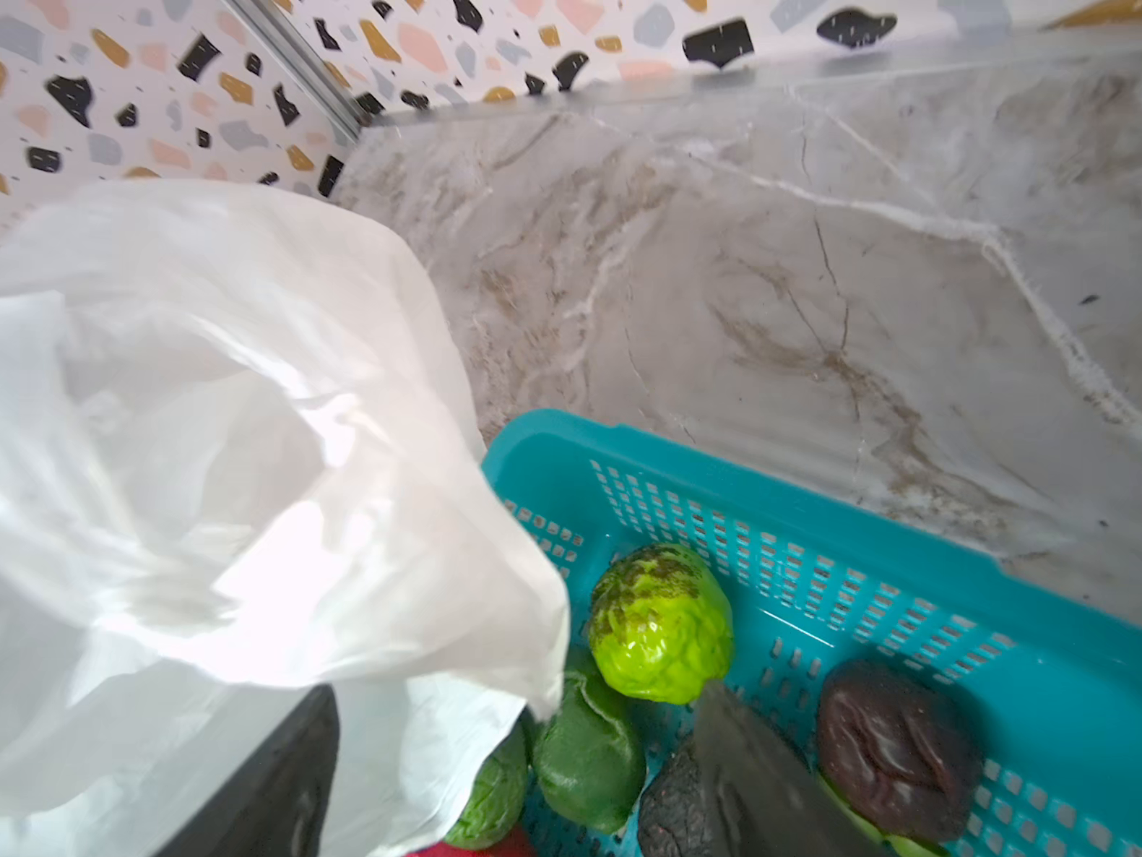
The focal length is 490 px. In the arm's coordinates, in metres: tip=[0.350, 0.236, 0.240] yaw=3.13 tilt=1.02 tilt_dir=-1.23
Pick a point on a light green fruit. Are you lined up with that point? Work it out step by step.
Light green fruit: at (660, 634)
Spot straight below the gripper: (711, 690)
Offset right in the image ≈ -0.006 m
Offset up in the image ≈ 0.023 m
Image right, in the arm's axes = (cos(yaw), sin(yaw)) = (cos(3.13), sin(3.13)) = (-1.000, 0.012)
Image up, in the arm's axes = (-sin(yaw), cos(yaw)) = (-0.012, -1.000)
Move = offset right * image right + offset up * image up = -0.006 * (-1.000, 0.012) + 0.023 * (-0.012, -1.000) = (0.006, -0.023) m
Goal = tip + move = (0.350, 0.236) + (0.006, -0.023) = (0.356, 0.213) m
Length of the move = sqrt(0.006^2 + (-0.023)^2) = 0.024 m
Lined up (within 0.02 m)? 0.024 >= 0.02, so no
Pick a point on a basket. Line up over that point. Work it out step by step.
Basket: at (1065, 670)
Spot straight below the gripper: (711, 690)
Offset right in the image ≈ 0.121 m
Offset up in the image ≈ 0.006 m
Image right, in the arm's axes = (cos(yaw), sin(yaw)) = (cos(3.13), sin(3.13)) = (-1.000, 0.012)
Image up, in the arm's axes = (-sin(yaw), cos(yaw)) = (-0.012, -1.000)
Move = offset right * image right + offset up * image up = 0.121 * (-1.000, 0.012) + 0.006 * (-0.012, -1.000) = (-0.121, -0.005) m
Goal = tip + move = (0.350, 0.236) + (-0.121, -0.005) = (0.229, 0.231) m
Length of the move = sqrt((-0.121)^2 + (-0.005)^2) = 0.121 m
Lined up before moving (within 0.02 m)? 0.121 >= 0.02, so no
